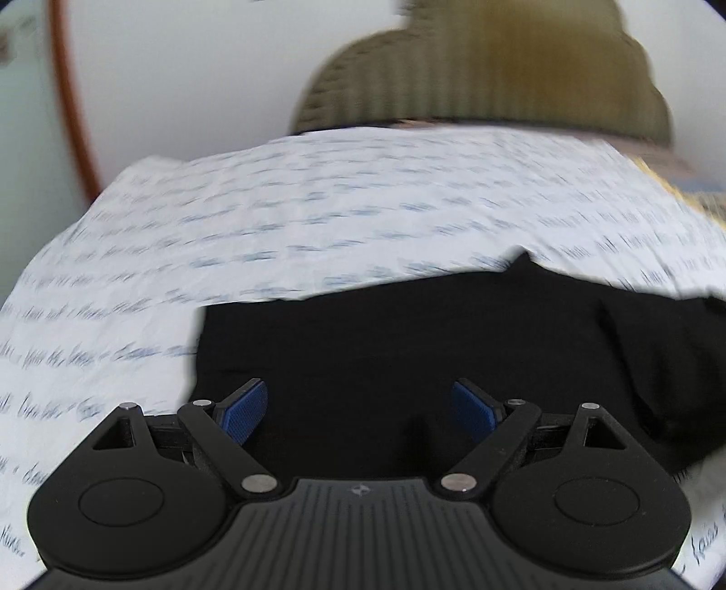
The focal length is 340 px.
| the black fabric pants seen at <408, 345> camera depth | 24.1 centimeters |
| pixel <100, 487> depth from viewpoint | 4.7 centimeters |
| pixel <218, 211> distance from viewpoint | 44.4 centimeters |
| distance from the black fabric pants seen at <408, 345> to pixel <100, 487> | 21.4 centimeters |
| farthest of pixel <581, 156> and pixel <623, 209> | pixel <581, 156> |
| viewer distance to pixel <367, 109> | 95.2 centimeters |
